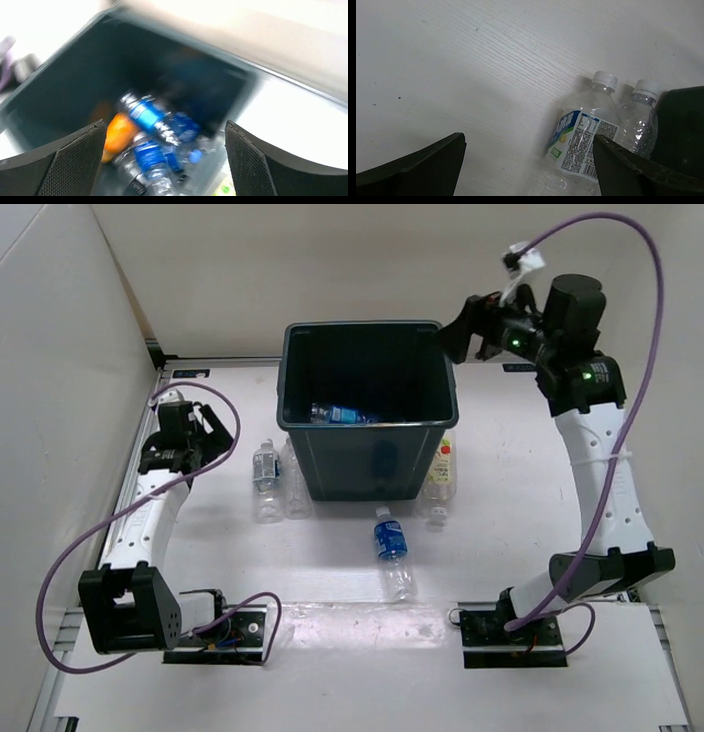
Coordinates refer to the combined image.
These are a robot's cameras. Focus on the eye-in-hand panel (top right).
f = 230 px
range to the labelled bottle at pixel [578, 155]	25.6 cm
the labelled bottle at pixel [578, 155] left/right from fingers	5.3 cm to the right
